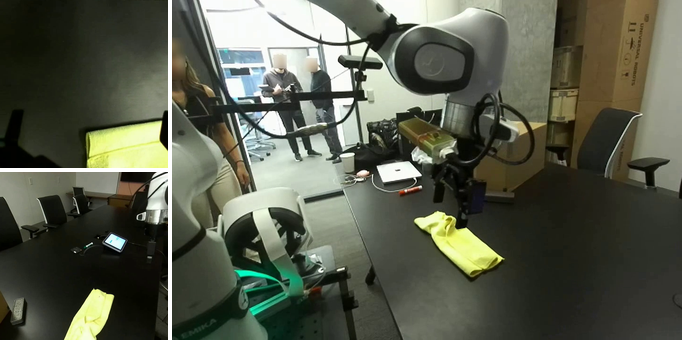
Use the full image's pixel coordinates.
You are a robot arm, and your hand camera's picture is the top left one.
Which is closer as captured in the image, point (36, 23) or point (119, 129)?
point (36, 23)

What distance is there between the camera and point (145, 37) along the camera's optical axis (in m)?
0.450

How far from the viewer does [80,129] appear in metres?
0.446

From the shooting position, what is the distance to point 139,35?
0.447m

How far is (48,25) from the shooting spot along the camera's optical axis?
0.401 meters

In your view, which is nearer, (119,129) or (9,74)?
(9,74)

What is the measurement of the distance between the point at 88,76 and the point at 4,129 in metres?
0.166

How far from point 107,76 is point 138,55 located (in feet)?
0.211

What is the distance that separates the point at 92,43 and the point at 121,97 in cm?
10.6

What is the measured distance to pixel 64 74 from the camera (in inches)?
16.60

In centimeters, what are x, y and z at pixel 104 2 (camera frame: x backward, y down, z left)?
(-42.1, -13.1, -3.2)

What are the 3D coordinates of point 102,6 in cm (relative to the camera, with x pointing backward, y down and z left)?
(-42.1, -12.6, -2.9)

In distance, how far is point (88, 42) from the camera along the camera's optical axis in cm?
42.4

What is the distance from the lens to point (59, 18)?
1.327 ft

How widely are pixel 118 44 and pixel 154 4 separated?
88mm

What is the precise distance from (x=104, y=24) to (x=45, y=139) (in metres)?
0.216

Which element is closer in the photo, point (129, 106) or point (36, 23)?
point (36, 23)

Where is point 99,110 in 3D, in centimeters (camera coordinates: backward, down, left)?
(-44.9, 4.6, -2.5)

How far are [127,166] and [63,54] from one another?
22.8cm

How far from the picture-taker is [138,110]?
46.9 centimetres

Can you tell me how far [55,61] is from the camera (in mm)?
414
